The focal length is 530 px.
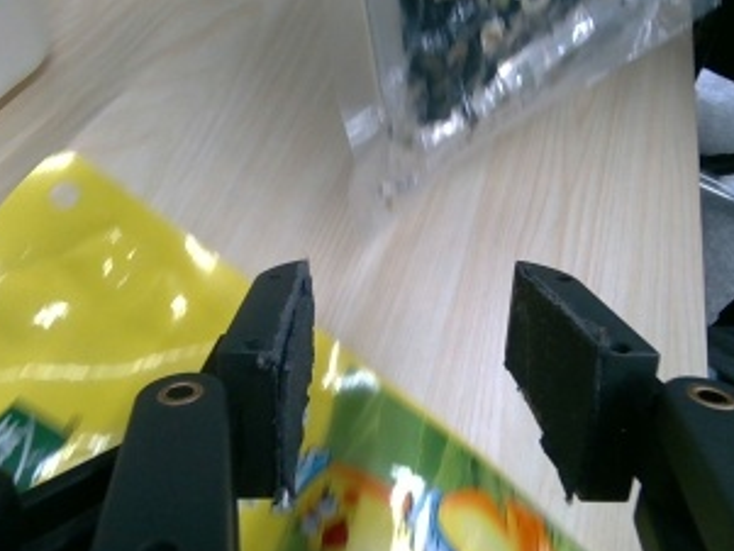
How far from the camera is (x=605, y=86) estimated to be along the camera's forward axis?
284 mm

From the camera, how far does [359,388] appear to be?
0.154 m

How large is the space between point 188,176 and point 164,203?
15 millimetres

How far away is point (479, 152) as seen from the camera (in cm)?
23.8

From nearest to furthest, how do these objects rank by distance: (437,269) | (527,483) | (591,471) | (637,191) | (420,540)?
(591,471)
(420,540)
(527,483)
(437,269)
(637,191)

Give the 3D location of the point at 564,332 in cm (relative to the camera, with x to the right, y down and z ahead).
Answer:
(3.0, 0.9, 8.2)

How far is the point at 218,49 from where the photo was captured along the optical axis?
232mm

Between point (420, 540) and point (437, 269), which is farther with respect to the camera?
point (437, 269)

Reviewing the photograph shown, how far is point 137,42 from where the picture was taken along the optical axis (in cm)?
22.4

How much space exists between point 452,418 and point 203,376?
11.8 cm

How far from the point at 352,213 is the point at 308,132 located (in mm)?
43

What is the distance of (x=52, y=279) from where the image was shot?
0.468 ft

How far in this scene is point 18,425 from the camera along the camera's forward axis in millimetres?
130

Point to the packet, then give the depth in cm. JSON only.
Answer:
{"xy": [32, 318], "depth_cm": 14.1}

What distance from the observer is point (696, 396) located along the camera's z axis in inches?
2.66

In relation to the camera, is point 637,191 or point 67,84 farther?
point 637,191

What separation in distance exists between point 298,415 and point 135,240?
0.289 ft

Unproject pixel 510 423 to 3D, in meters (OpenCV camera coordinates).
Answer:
(0.048, 0.049, 0.177)
